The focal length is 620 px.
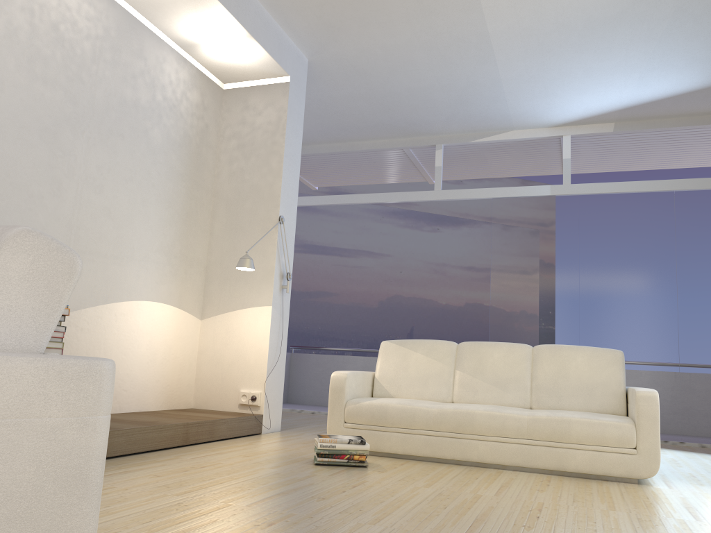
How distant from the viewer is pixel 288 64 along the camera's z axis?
5687mm

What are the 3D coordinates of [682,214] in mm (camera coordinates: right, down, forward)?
(3593, -577, 6772)

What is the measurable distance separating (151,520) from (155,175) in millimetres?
3332

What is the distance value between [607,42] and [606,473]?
376 cm

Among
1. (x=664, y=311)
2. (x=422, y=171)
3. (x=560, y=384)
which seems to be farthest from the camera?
(x=422, y=171)

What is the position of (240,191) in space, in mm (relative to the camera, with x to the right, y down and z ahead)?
(-1060, -689, 5681)

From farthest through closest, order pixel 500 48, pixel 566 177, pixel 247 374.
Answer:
pixel 566 177 > pixel 500 48 > pixel 247 374

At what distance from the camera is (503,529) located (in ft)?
7.90

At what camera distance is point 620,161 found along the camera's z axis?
815 cm

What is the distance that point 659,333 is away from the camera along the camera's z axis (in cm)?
664

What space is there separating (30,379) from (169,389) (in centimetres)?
424

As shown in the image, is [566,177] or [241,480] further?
[566,177]

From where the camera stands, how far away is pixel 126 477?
3007 millimetres

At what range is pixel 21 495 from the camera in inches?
42.9

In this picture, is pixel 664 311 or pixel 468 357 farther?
pixel 664 311

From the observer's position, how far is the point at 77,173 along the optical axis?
4.22m

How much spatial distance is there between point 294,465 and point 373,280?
29.6ft

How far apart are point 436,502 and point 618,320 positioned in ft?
15.5

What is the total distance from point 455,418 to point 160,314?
2.53 m

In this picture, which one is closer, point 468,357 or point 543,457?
point 543,457

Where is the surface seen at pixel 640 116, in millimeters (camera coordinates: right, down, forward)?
(3224, -1692, 6965)

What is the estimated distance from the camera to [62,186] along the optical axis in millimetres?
4094

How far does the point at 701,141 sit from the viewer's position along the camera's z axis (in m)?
7.35
